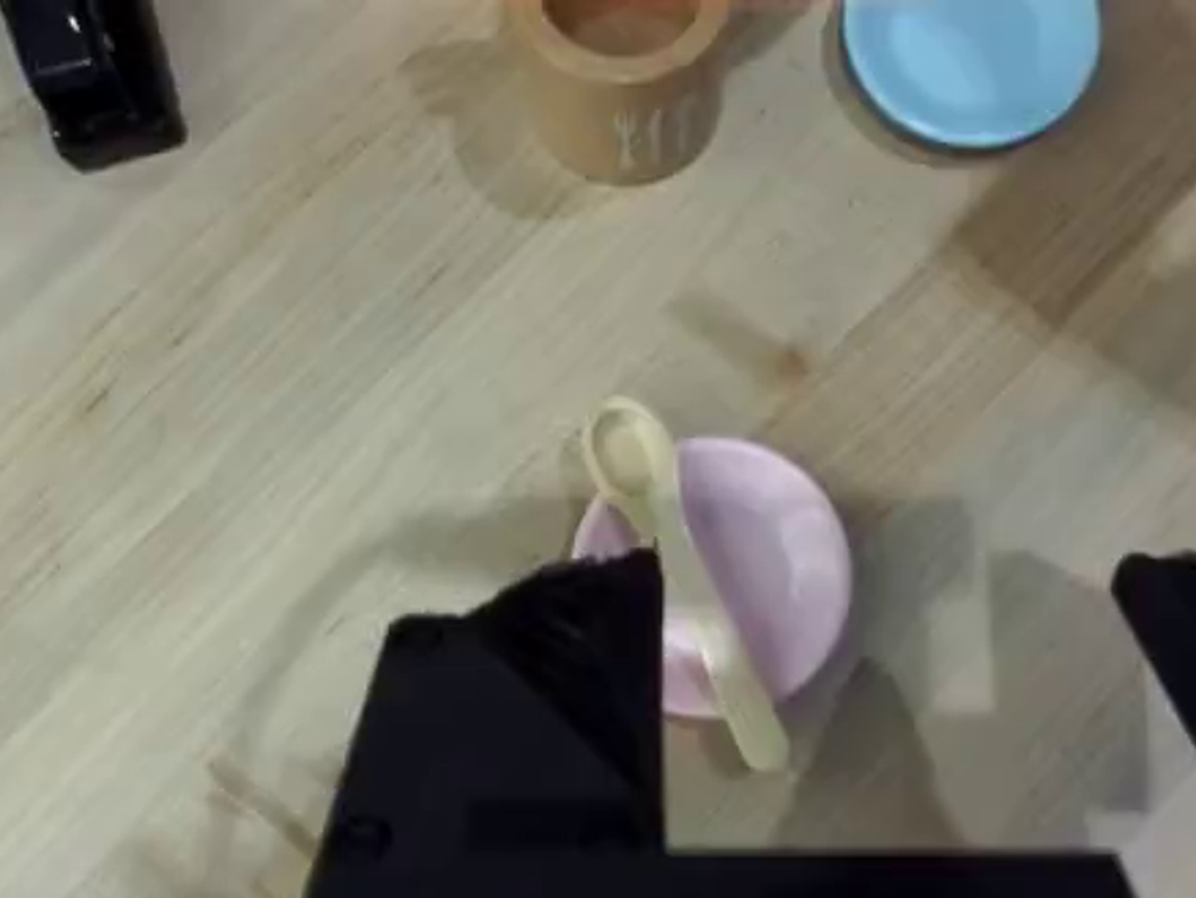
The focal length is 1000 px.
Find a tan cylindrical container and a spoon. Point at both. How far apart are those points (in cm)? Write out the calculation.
Tan cylindrical container: pixel (647, 94), depth ≈ 26.2 cm
Spoon: pixel (628, 442), depth ≈ 28.3 cm
Difference in the image plane ≈ 9.0 cm
Depth difference = 28.3 - 26.2 = 2.1 cm
Total distance = √(difference in the image plane² + depth difference²) = √(9.0² + 2.1²) = 9.2 cm
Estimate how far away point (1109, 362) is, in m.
0.307
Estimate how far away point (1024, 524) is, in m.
0.299
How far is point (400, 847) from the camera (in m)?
0.129
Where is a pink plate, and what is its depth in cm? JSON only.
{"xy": [762, 518], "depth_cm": 29.1}
